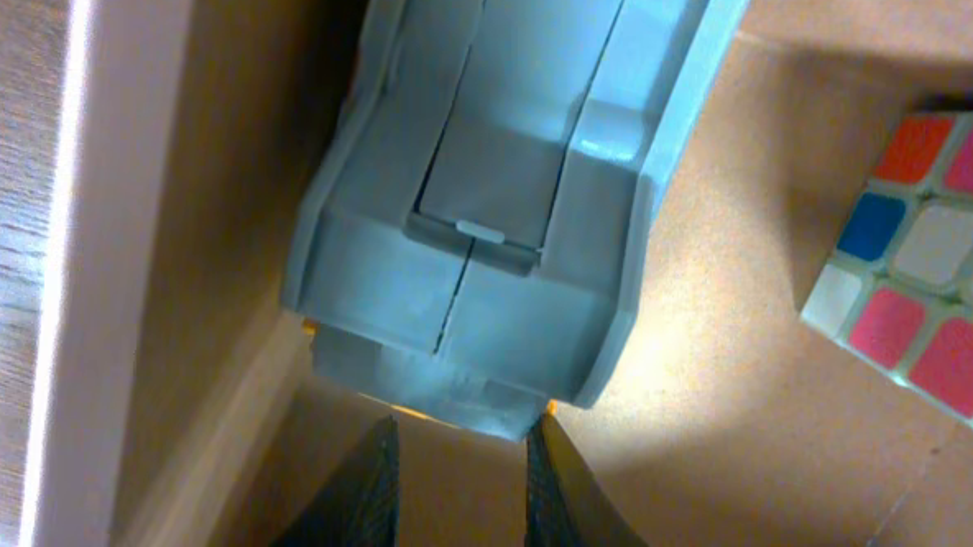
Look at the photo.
How far to the side of the end effector does the multicoloured puzzle cube near column 891, row 306 lie? Give it in centimeters. Roughly is fine. -> 10 centimetres to the right
What is the depth gap between the gripper fingertips and the multicoloured puzzle cube near column 891, row 306, along the approach direction only? Give it in centimeters. Roughly is fine. -> 3 centimetres
Which direction, up or down in its own view, must the hand go to point right at the multicoloured puzzle cube near column 891, row 306? -> up
